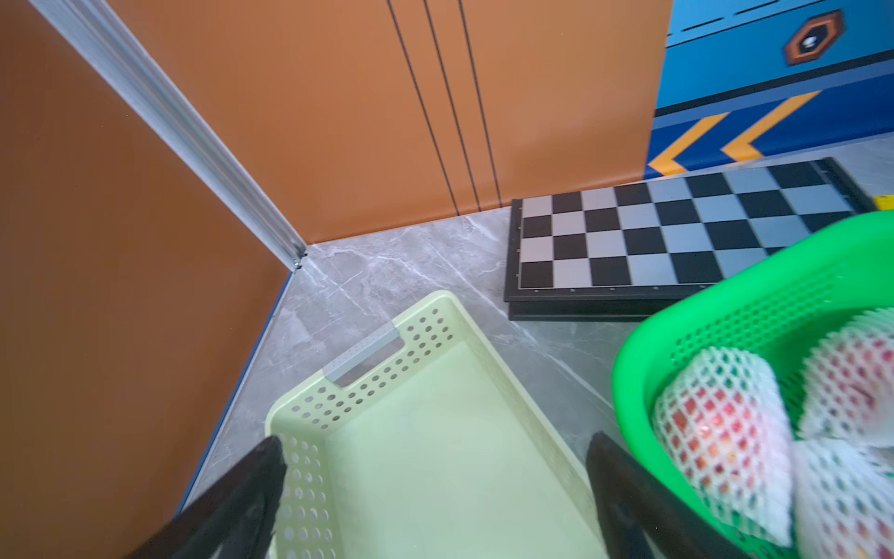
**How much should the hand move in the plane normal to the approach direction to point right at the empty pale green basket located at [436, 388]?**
0.2 centimetres to the left and 16.9 centimetres down

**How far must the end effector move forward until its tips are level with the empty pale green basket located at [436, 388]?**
Around 18.9 centimetres

